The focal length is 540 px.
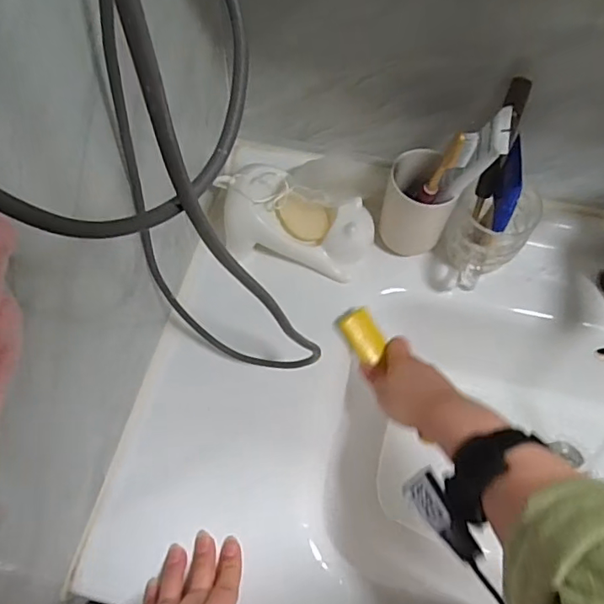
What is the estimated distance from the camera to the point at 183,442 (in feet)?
1.615

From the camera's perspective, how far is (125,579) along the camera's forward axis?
0.436 meters

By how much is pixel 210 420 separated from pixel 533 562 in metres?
0.296

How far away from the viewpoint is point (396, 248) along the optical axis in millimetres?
583

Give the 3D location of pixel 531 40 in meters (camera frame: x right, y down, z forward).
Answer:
(0.193, -0.220, 0.459)

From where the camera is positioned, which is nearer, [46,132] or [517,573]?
[46,132]

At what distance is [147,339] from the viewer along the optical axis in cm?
49.6

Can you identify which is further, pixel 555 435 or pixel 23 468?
pixel 555 435

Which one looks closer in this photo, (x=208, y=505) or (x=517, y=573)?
(x=517, y=573)

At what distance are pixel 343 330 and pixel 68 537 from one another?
0.991 ft

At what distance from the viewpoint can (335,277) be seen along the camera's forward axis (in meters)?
0.575

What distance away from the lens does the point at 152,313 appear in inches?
19.24

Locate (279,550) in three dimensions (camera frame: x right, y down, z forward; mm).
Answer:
(-20, 214, 461)

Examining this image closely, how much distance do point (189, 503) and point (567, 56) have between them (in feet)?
1.640

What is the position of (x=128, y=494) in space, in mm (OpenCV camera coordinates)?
(-149, 165, 466)

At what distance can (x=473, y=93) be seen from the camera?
50.9 centimetres

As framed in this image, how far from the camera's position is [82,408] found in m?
0.396

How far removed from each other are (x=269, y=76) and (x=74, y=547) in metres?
0.462

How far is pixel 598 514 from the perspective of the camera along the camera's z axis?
30.5 cm

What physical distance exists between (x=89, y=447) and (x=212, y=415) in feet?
0.383

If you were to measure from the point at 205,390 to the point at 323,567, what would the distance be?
18.9 cm

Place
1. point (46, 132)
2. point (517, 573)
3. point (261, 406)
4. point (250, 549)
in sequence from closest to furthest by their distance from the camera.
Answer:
point (46, 132) → point (517, 573) → point (250, 549) → point (261, 406)

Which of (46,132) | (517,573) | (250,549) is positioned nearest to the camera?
(46,132)
